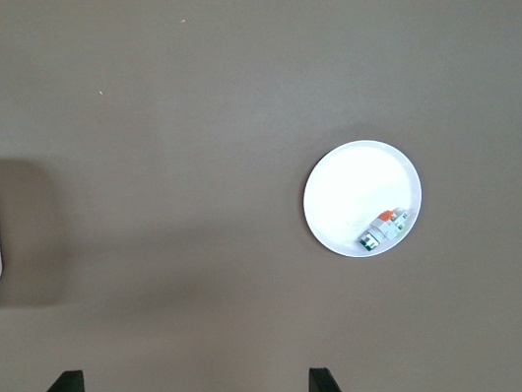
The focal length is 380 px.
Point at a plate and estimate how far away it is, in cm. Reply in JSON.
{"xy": [364, 179], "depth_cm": 60.6}
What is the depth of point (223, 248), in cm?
64.0
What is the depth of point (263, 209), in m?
0.626
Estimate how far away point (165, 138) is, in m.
0.609
